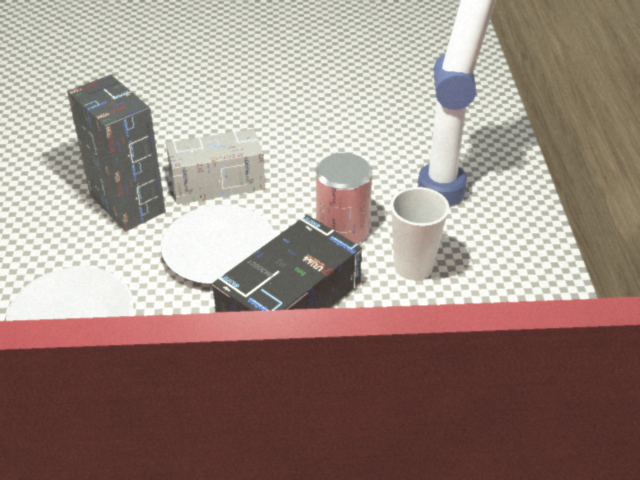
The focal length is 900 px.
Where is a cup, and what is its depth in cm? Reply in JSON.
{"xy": [417, 237], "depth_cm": 109.9}
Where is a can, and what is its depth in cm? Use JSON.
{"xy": [344, 194], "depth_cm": 113.8}
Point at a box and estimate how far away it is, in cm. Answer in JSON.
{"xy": [292, 272], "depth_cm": 108.2}
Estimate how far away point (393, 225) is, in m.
1.115
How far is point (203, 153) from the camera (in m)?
1.248
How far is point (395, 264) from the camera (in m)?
1.164
